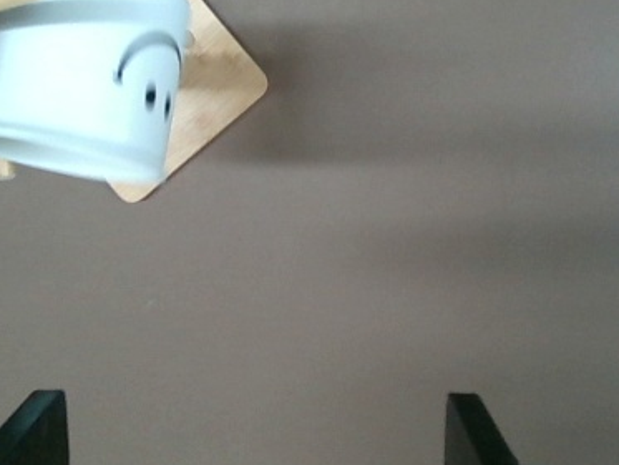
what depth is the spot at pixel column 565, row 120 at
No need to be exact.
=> 511 mm
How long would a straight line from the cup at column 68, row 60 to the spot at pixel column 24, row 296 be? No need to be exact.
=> 398 mm
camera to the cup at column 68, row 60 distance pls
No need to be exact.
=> 237 mm
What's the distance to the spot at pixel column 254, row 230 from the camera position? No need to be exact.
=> 548 mm
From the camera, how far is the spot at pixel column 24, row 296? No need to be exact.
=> 577 mm
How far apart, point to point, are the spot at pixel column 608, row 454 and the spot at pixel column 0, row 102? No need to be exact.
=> 544 mm
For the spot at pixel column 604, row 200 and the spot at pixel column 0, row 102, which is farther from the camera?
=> the spot at pixel column 604, row 200
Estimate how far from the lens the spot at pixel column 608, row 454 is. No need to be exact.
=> 560 mm
